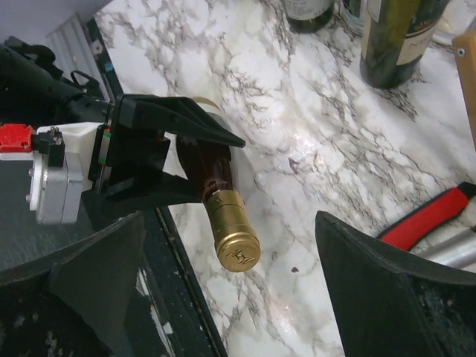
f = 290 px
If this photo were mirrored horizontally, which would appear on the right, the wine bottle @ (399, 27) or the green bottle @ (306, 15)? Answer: The green bottle
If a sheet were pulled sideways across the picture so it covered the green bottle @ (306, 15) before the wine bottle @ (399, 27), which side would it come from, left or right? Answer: Left
